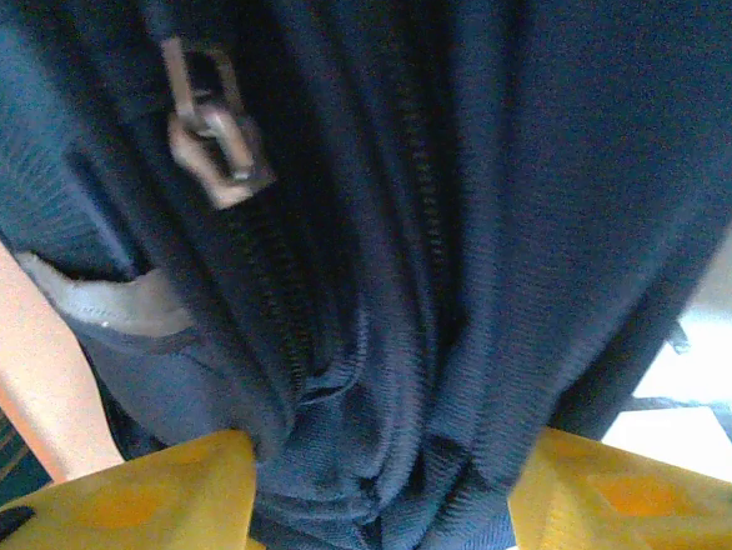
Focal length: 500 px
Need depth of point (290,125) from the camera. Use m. Roughly 0.075 m from the viewpoint.
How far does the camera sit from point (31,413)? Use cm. 58.6 cm from the camera.
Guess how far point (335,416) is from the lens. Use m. Depth: 0.097 m.
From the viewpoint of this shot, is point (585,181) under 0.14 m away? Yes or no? yes
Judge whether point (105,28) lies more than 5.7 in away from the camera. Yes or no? no
